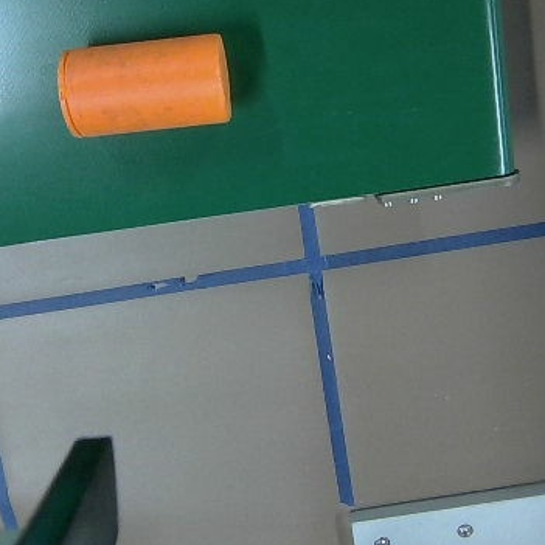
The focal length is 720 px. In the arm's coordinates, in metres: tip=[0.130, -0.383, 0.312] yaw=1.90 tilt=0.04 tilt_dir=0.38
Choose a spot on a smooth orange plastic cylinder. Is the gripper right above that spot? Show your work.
Smooth orange plastic cylinder: at (160, 84)
Where the gripper would land: (294, 205)
Error right in the picture ≈ -0.068 m
Error up in the picture ≈ 0.080 m
Picture right, in the arm's axes = (cos(yaw), sin(yaw)) = (cos(1.90), sin(1.90)) = (-0.323, 0.946)
Picture up, in the arm's axes = (-sin(yaw), cos(yaw)) = (-0.946, -0.323)
Move = error right × picture right + error up × picture up = -0.068 × (-0.323, 0.946) + 0.080 × (-0.946, -0.323) = (-0.054, -0.090) m
New position = tip + move = (0.130, -0.383) + (-0.054, -0.090) = (0.076, -0.473) m
Distance to move = √((-0.054)² + (-0.090)²) = 0.105 m
Lined up (within 0.02 m)? 0.105 ≥ 0.02, so no
